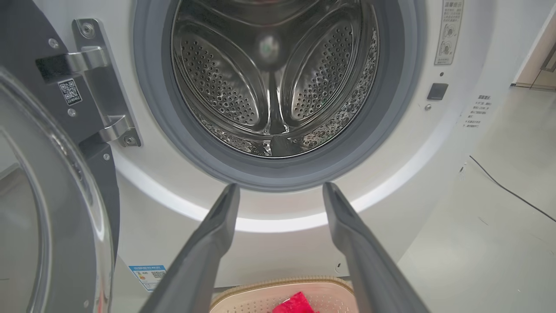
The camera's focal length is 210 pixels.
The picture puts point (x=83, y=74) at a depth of 177 mm.
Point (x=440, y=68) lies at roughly 239 mm from the camera.
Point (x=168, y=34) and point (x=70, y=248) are 209 mm apart.
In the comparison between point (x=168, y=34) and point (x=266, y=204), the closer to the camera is point (x=168, y=34).
